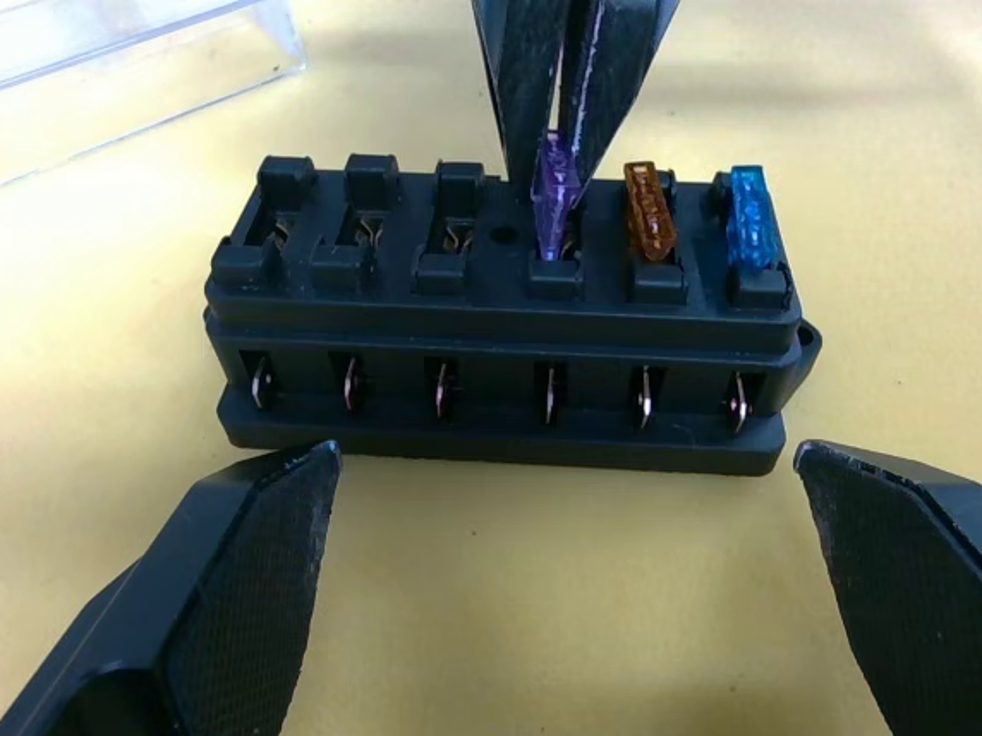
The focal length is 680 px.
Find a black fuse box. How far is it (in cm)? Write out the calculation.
Location: (507, 345)
Opposite edges: (505, 460), (519, 203)
Apparent size = √((519 − 505)² + (460 − 203)²) = 257 px
Actual size ≈ 4.2 cm
Distance from the camera = focal length × actual size / apparent size = 680 × 4.2 / 257 = 11.1 cm
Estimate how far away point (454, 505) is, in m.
0.114
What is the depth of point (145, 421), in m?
0.125
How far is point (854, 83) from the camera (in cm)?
18.3
